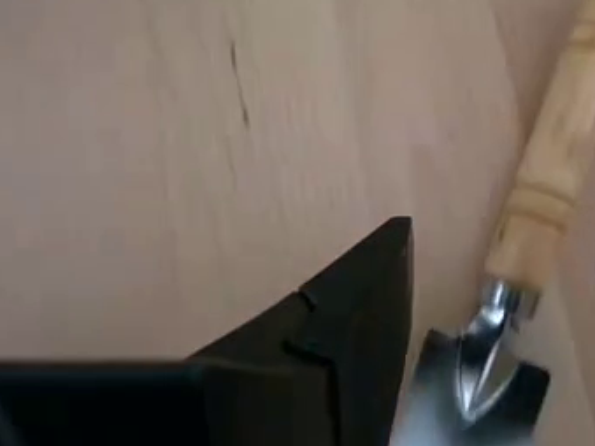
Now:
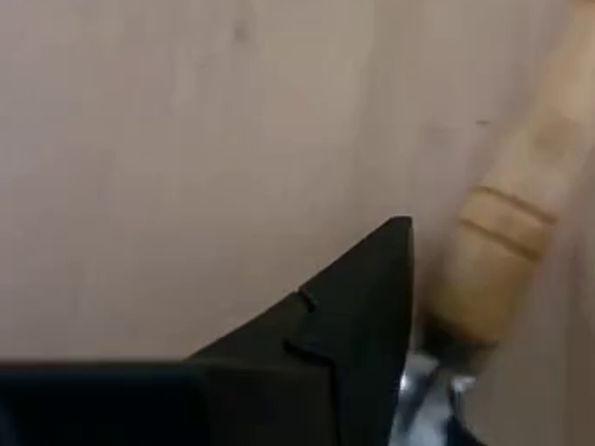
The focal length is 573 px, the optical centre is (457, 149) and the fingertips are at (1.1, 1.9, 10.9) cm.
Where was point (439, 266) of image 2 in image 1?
[493, 239]
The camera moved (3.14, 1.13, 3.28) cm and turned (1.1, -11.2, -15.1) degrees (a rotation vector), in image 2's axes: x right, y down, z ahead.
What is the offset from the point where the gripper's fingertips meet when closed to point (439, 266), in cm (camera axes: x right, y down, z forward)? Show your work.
Match in image 1: (493, 239)
Lens distortion: small
With the camera's turn undone = (493, 239) rotated by (-1.1, 11.2, 15.1) degrees = (580, 274)
Disparity in x = 580 - 439 = 141 px
Pixels from centre = 580 - 457 = 123 px
Depth = (focal length * move right - pixels from centre * move ahead) / disparity = (573 * 3.14 - 123 * 3.28) / 141 = (1799.22 - 403.44) / 141 = 1395.78 / 141 = 9.9 cm
Right of the camera = (x - centre x) * depth / focal length = (439 - 457) * 9.9 / 573 = -0.3 cm
Down from the camera = (y - centre y) * depth / focal length = (266 - 149) * 9.9 / 573 = 2.0 cm
Offset = (right, down, depth) - fingertips = (-0.3, 2.0, 9.9) - (1.1, 1.9, 10.9) = (-1.4, 0.1, -1.0) cm
If I closed now, would that point be between the fingertips? yes
